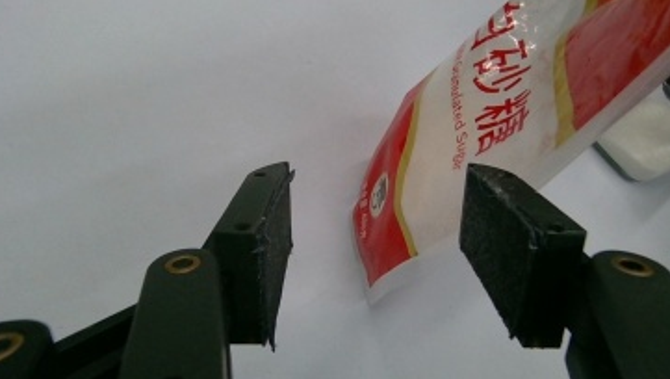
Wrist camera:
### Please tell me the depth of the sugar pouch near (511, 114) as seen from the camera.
~5.3 inches

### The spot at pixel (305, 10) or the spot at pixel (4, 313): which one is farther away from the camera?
the spot at pixel (305, 10)

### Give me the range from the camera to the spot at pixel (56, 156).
~7.6 inches

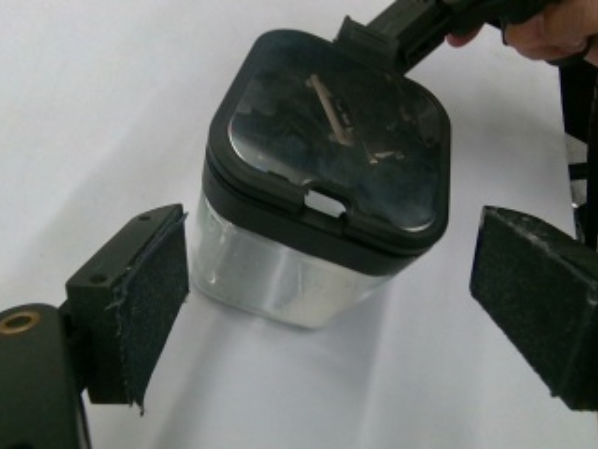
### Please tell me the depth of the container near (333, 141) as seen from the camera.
~4.7 inches

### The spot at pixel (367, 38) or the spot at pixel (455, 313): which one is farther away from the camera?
the spot at pixel (455, 313)

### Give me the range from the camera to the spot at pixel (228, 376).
~6.4 inches

